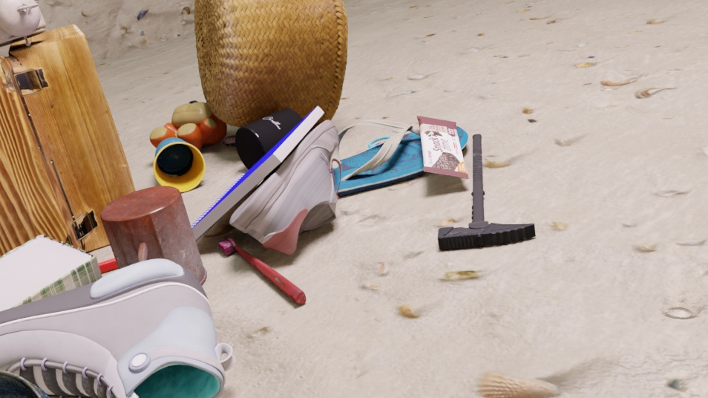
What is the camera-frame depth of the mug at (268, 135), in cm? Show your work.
Edge pixels: (240, 158), (293, 110)
Real span across the view ≈ 11.0 cm
Span in pixels = √((293 − 240)² + (158 − 110)²) = 72 px
Focal length ≈ 680 px
Depth = focal length × real span / span in pixels = 680 × 11.0 / 72 = 103.9 cm
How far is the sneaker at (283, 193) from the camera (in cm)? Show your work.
Edge pixels: (335, 127), (236, 229)
Real span across the view ≈ 17.1 cm
Span in pixels = √((335 − 236)² + (229 − 127)²) = 142 px
Depth = focal length × real span / span in pixels = 680 × 17.1 / 142 = 81.9 cm
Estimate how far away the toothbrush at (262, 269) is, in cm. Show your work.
Edge pixels: (219, 241), (305, 303)
Real span across the view ≈ 11.4 cm
Span in pixels = √((305 − 219)² + (303 − 241)²) = 106 px
Depth = focal length × real span / span in pixels = 680 × 11.4 / 106 = 73.1 cm
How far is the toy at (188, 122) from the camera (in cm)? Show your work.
Edge pixels: (151, 133), (225, 137)
Real span across the view ≈ 13.4 cm
Span in pixels = √((225 − 151)² + (137 − 133)²) = 74 px
Depth = focal length × real span / span in pixels = 680 × 13.4 / 74 = 123.1 cm
